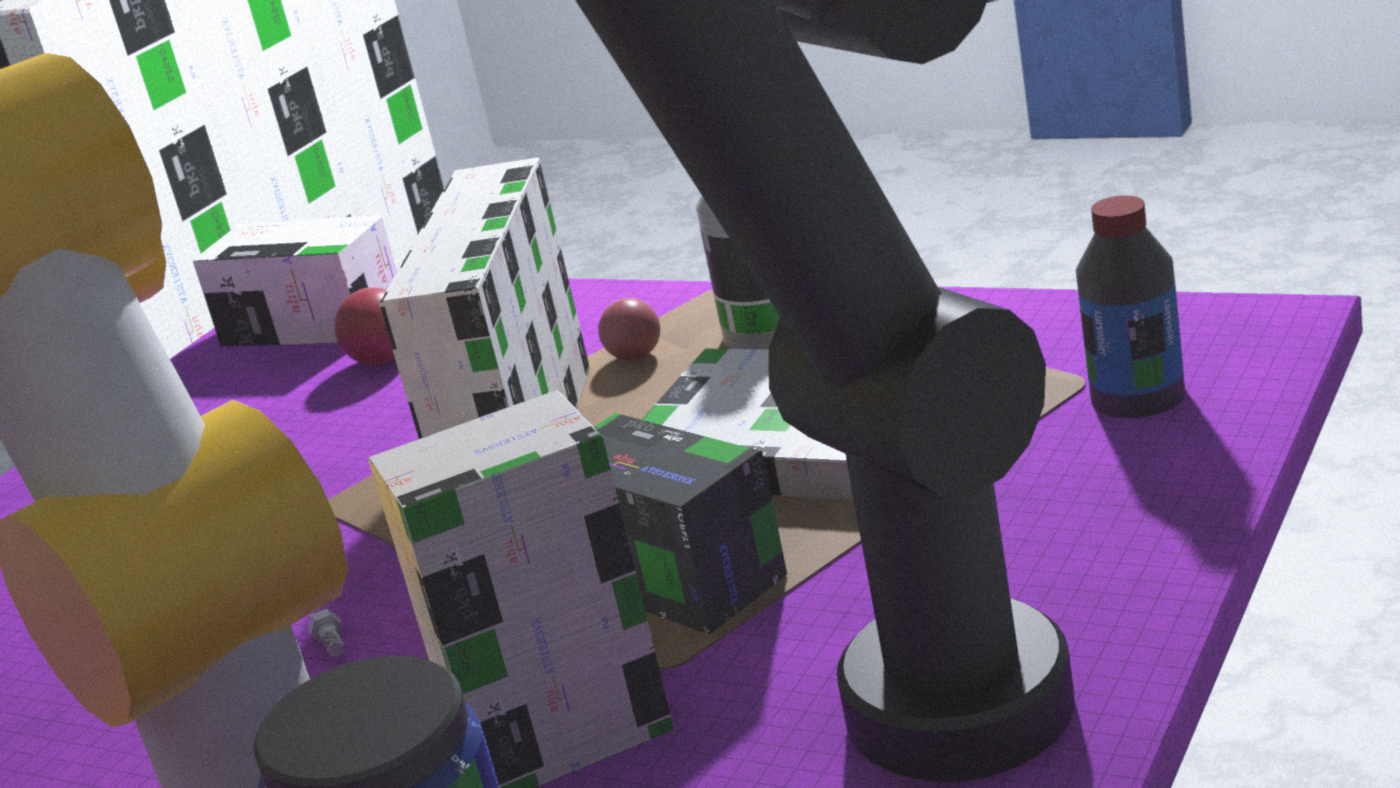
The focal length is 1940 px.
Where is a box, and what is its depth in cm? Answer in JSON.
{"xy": [527, 586], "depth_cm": 88.2}
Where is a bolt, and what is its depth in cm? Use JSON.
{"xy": [327, 631], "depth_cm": 106.5}
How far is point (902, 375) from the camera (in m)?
0.776
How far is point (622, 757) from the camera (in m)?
0.930
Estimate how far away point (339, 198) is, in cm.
264.4
